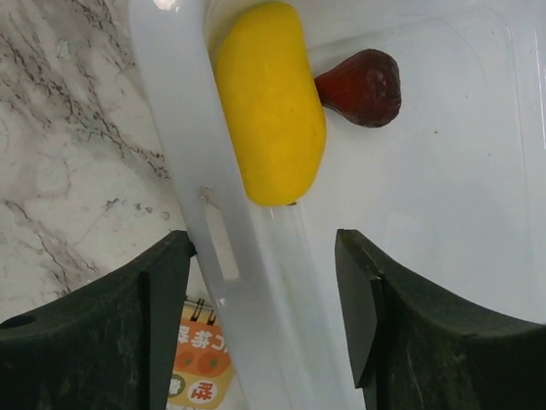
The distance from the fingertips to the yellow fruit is 4 in.
